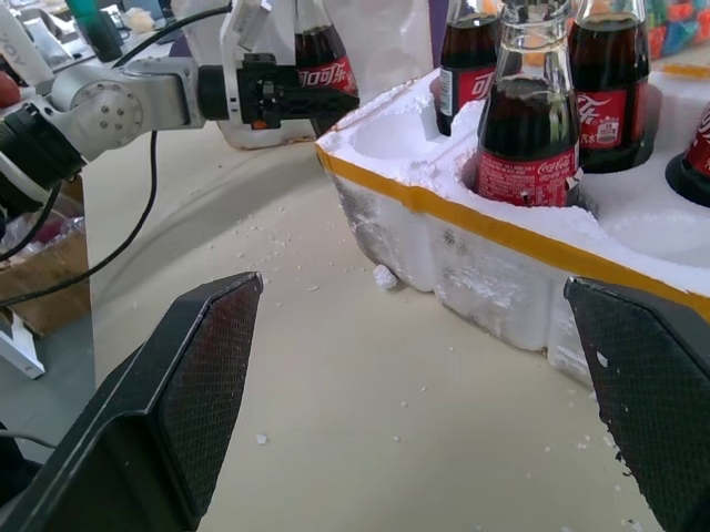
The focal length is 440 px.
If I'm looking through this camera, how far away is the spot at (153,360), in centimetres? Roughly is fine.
6 cm
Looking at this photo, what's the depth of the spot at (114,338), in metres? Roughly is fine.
0.35 m
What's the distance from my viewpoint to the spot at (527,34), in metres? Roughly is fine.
0.19 m
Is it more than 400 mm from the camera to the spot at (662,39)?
yes
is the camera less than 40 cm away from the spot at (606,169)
yes
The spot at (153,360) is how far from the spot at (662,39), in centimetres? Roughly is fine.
63 cm
